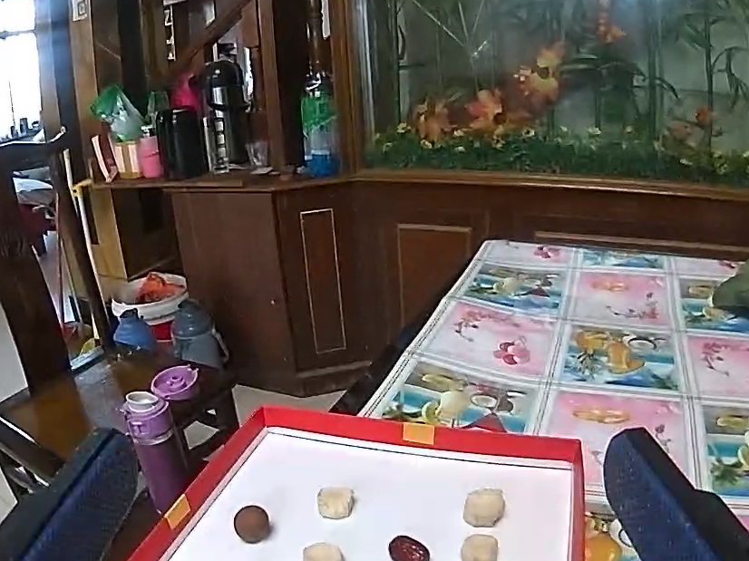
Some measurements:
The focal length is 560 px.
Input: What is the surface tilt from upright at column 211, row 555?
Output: 88°
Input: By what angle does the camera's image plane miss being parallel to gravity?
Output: 22°
